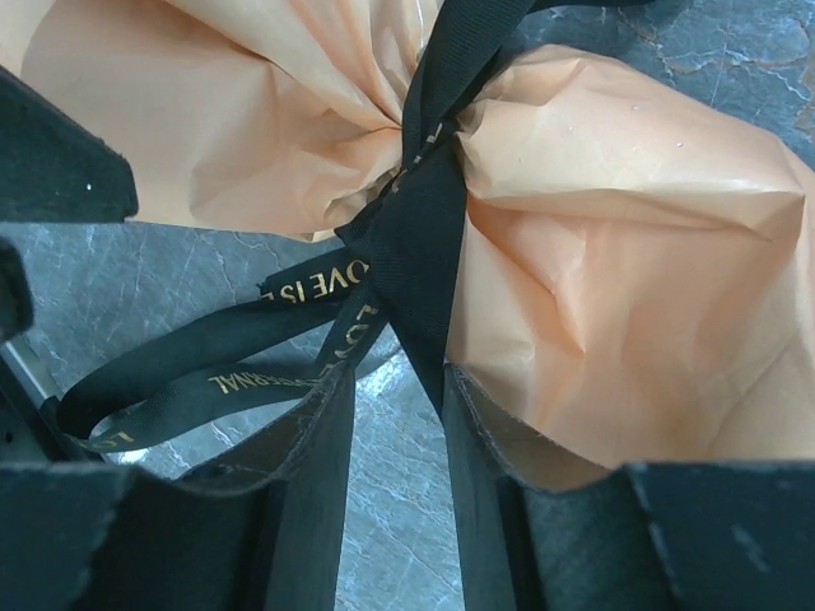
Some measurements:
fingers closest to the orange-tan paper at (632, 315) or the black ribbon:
The black ribbon
